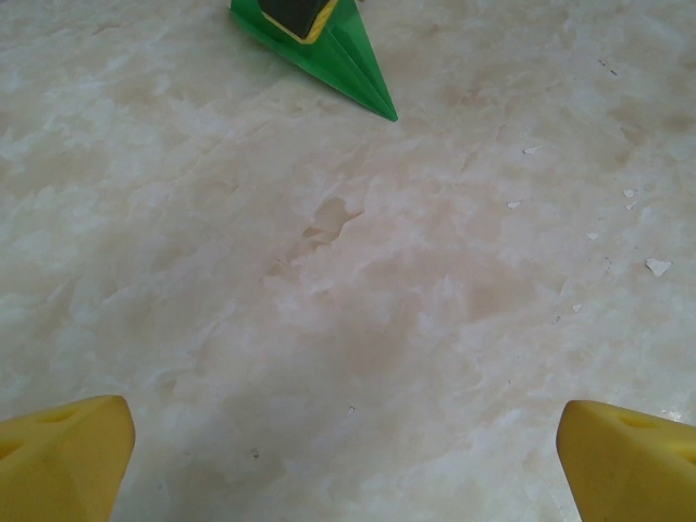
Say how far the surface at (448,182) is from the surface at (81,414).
About 27.6 cm.
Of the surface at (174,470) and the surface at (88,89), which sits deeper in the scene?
That would be the surface at (88,89).
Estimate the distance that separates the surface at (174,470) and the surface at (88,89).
My estimate is 32.5 cm.
